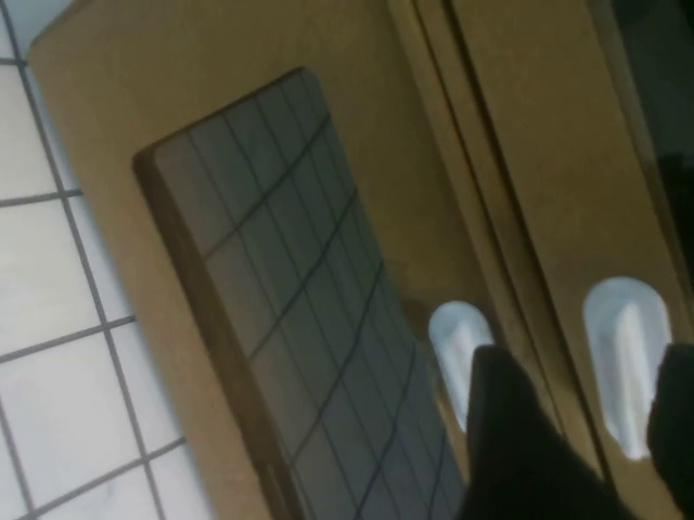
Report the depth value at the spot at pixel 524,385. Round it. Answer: It's 10 cm away.
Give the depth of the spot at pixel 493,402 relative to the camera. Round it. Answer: Roughly 9 cm from the viewpoint.
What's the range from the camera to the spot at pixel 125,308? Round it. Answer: It's about 25 cm away.
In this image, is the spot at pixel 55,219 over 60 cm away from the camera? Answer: Nope.
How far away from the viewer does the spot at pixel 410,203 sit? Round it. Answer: 17 cm or so.
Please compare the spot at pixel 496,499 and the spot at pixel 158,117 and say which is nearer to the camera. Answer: The spot at pixel 496,499 is closer to the camera.
